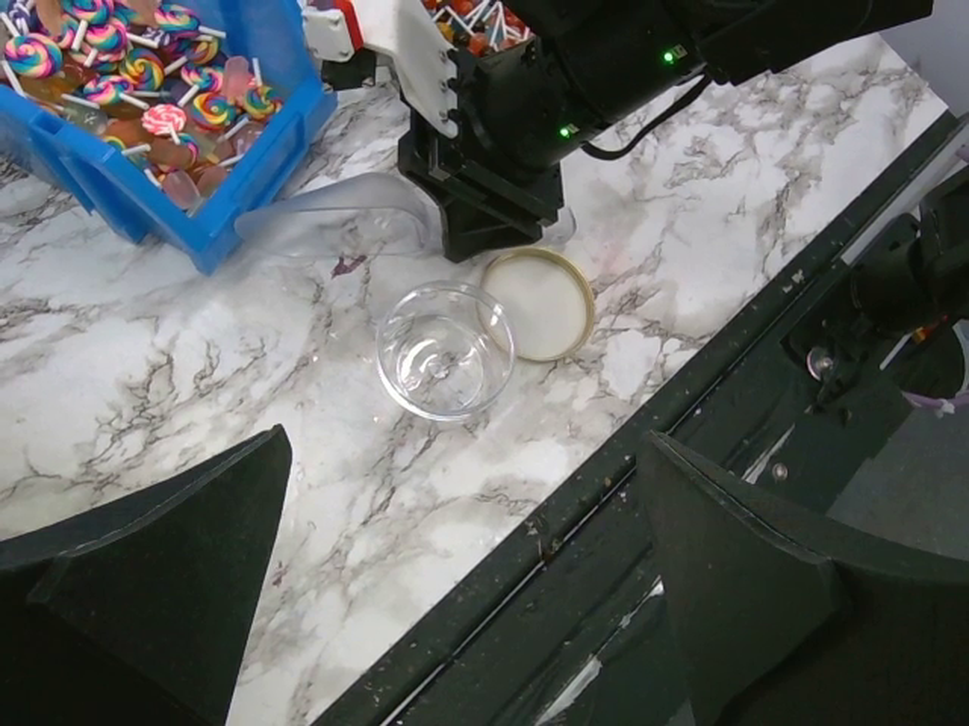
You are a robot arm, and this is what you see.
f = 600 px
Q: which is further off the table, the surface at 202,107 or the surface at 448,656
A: The surface at 202,107
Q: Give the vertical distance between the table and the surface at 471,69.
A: About 14cm
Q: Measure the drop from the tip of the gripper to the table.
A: About 24cm
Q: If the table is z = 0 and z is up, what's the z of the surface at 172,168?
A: About 4cm
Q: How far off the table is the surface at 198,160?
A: About 3cm
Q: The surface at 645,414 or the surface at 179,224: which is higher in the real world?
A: The surface at 179,224
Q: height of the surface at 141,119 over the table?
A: About 4cm
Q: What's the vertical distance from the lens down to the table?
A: About 39cm
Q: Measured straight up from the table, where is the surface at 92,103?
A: About 5cm
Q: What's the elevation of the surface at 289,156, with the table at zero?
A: About 3cm
